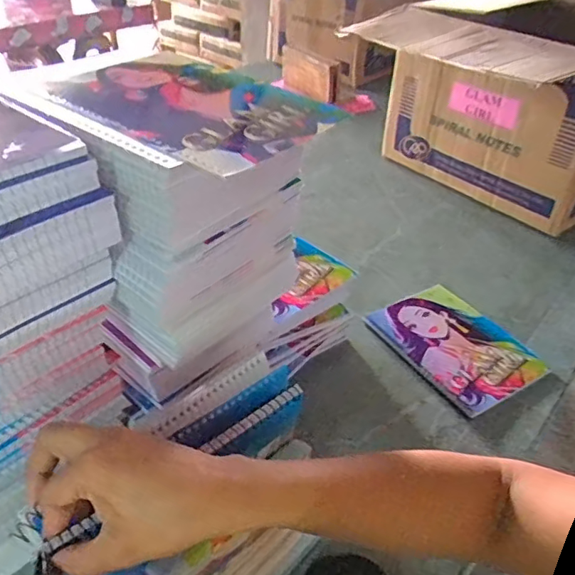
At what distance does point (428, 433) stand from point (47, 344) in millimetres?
423

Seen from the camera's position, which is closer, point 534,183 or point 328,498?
point 328,498

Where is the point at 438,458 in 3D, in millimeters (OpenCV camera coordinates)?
(107, 122, 372)

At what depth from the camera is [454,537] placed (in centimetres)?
34.5

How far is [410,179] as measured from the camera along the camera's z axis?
109.9cm

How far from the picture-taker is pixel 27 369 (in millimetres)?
354

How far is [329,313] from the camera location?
64.5 cm

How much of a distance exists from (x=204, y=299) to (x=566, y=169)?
2.664ft

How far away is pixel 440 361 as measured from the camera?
675mm

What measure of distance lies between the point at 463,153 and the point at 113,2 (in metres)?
2.07

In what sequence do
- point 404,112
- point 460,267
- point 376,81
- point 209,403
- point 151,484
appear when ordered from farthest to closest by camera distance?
point 376,81 > point 404,112 > point 460,267 > point 209,403 > point 151,484

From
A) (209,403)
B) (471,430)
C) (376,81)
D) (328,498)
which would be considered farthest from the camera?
(376,81)

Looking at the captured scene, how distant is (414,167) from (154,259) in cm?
91.1

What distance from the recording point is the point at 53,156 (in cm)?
29.8

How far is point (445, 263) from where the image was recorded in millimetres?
874

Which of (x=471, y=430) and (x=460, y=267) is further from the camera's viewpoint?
(x=460, y=267)

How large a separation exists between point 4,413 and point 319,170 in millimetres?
813

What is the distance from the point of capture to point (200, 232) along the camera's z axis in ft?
1.15

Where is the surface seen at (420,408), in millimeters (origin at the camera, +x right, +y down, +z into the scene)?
(159, 143, 623)

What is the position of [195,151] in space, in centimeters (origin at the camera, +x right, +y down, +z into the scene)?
(-5.6, -8.2, 31.6)

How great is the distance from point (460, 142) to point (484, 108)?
8.2 centimetres

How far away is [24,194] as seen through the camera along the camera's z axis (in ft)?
0.92

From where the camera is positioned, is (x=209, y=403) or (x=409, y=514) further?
(x=209, y=403)
